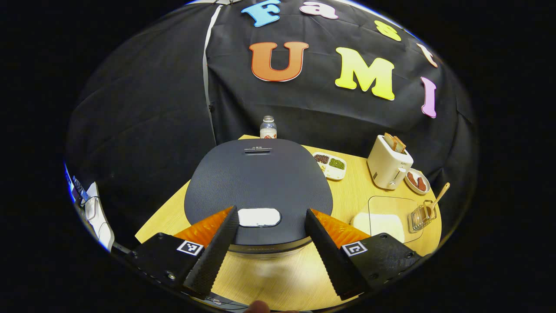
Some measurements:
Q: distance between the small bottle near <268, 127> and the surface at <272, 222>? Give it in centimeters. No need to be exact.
39

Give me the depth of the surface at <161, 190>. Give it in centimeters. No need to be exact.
58

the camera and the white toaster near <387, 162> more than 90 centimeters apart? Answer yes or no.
no

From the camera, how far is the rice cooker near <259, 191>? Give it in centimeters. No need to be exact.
17

